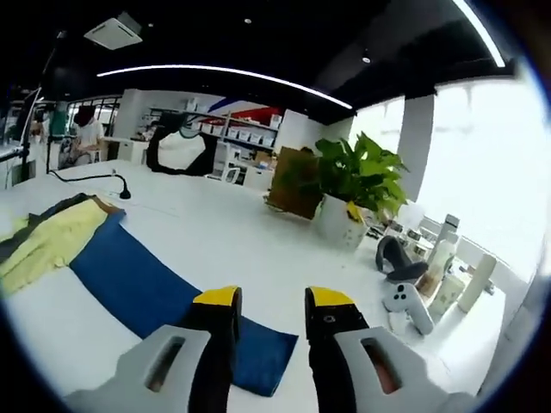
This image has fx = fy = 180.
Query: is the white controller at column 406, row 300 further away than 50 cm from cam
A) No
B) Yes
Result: A
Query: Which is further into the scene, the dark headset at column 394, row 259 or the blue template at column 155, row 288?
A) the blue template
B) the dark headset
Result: B
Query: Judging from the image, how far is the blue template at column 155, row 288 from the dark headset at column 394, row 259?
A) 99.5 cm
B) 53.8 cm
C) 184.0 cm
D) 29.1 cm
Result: B
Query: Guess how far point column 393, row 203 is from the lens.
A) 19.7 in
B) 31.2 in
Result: A
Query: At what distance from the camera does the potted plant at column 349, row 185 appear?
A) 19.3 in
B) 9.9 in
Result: A
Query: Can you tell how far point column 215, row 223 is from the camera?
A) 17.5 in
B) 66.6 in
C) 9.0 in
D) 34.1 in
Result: A
